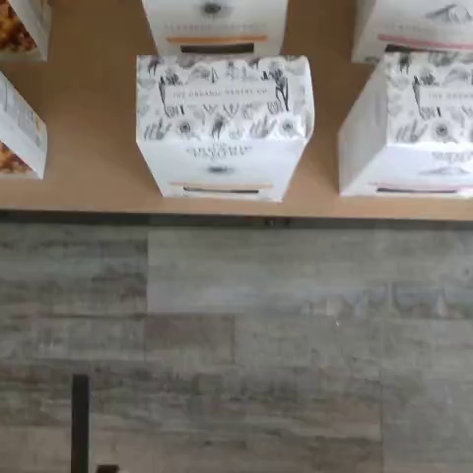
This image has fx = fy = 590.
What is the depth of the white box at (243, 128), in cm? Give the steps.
Actual span: about 12.2 cm
Edges: (137, 128), (312, 129)
Span in the image = sqrt((312 - 137)^2 + (129 - 128)^2) = 175 px
Distance = focal length * actual span / span in the image = 590 * 12.2 / 175 = 41.1 cm
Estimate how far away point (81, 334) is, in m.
0.660
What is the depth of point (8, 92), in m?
0.506
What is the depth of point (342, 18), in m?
0.610
